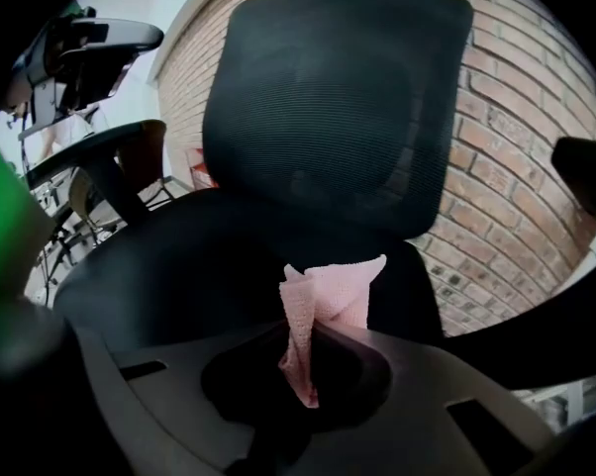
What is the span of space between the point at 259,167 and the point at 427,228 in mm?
295

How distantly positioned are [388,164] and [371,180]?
33 millimetres

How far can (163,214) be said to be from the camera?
0.22 m

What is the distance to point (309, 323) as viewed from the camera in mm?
94

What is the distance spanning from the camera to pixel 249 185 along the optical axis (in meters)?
0.28

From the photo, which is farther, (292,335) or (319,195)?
(319,195)

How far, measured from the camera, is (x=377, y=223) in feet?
0.74

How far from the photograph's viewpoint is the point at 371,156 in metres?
0.18

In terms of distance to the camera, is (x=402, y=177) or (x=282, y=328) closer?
(x=282, y=328)

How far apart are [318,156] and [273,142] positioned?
7.6cm

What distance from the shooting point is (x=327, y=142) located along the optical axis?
19.1cm

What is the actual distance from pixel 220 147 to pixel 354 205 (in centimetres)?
27.2

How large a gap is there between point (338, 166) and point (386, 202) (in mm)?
90

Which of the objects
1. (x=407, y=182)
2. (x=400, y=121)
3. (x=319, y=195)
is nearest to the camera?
(x=400, y=121)

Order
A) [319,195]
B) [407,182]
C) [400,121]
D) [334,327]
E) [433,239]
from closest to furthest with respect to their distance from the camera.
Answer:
[334,327], [400,121], [407,182], [319,195], [433,239]

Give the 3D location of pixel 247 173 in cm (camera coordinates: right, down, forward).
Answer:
(-9.6, -12.2, 26.4)

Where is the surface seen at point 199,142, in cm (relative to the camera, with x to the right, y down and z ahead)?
(-65.9, -64.1, 80.8)

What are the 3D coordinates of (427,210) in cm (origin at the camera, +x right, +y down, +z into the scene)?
(18.7, -4.2, 17.5)

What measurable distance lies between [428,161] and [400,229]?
0.11 meters

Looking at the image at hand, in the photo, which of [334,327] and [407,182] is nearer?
[334,327]

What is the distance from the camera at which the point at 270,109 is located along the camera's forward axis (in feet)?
0.61

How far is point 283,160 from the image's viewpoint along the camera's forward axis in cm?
22.8

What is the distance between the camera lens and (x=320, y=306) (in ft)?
0.34
